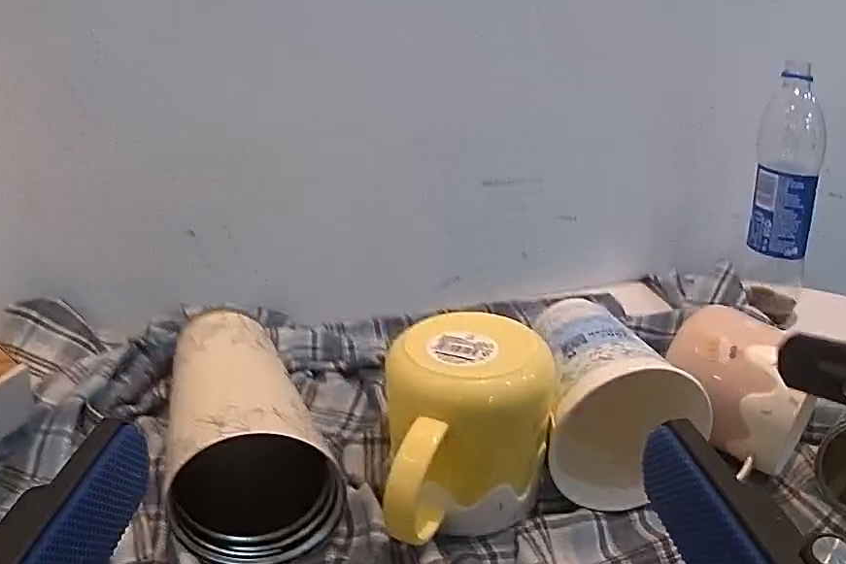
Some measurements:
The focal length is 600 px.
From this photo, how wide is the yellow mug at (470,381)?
75 millimetres
